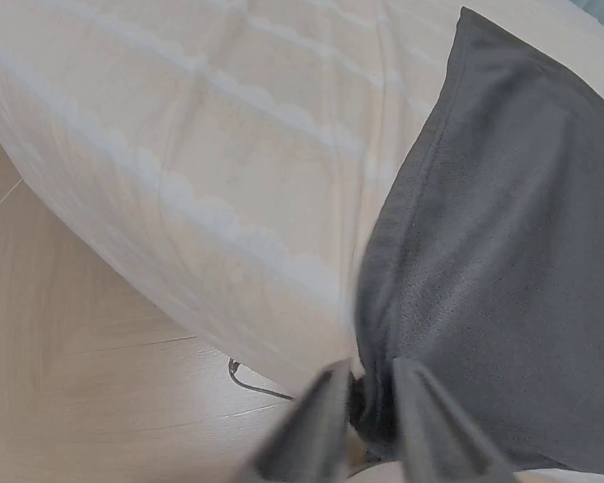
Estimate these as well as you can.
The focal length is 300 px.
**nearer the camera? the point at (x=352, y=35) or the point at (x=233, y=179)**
The point at (x=233, y=179).

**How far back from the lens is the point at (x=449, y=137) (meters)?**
0.17 metres.

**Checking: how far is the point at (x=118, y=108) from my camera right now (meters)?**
0.17 metres.

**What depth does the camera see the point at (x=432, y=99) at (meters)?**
0.19 metres.

